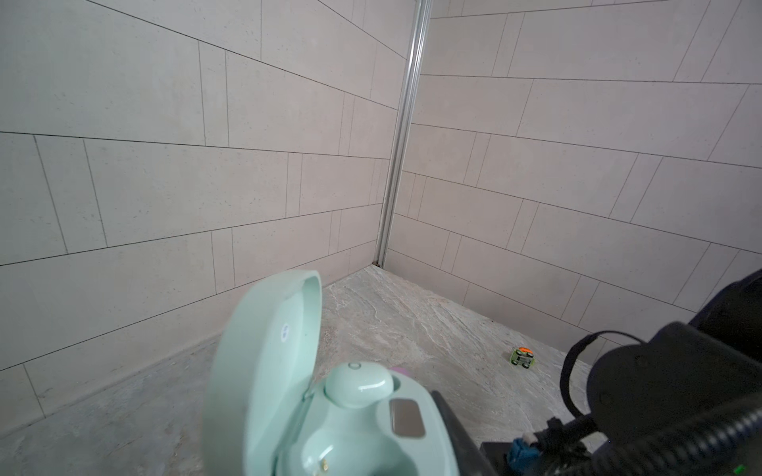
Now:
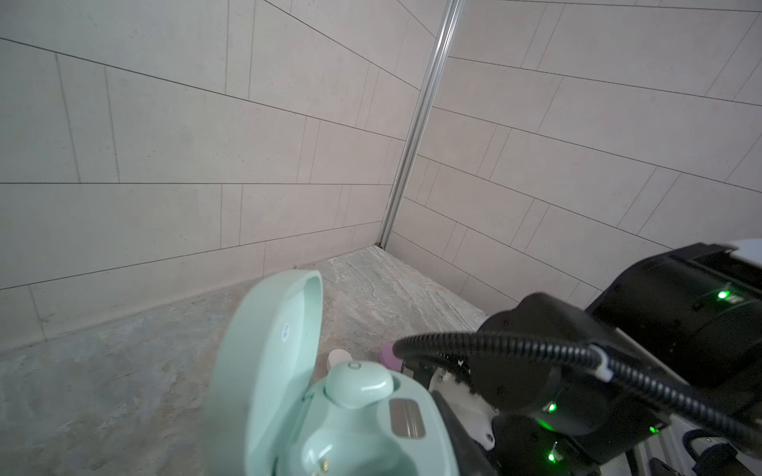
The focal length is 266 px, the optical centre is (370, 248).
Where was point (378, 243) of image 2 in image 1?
[375, 262]
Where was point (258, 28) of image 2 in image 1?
[231, 79]
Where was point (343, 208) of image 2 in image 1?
[335, 234]
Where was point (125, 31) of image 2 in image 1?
[100, 103]
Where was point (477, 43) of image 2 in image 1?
[446, 58]
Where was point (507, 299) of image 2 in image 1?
[512, 302]
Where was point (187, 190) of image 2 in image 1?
[176, 242]
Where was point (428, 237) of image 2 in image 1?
[424, 250]
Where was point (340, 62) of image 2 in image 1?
[315, 97]
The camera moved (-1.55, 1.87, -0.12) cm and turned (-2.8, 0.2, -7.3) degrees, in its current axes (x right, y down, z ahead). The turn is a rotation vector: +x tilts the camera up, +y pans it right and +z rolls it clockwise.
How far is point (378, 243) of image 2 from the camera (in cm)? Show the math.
Match in image 1: (375, 262)
Lens distortion: small
With the camera's turn undone = (375, 262) rotated by (2.8, -0.2, 7.3) degrees = (373, 249)
Parallax in y = 249 - 243 = 6 px, too small to triangulate
Depth by eye ≈ 100.2 cm
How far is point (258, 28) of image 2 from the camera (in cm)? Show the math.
Match in image 1: (231, 79)
Lens distortion: small, but non-square pixels can throw off triangulation
Depth by eye ≈ 41.3 cm
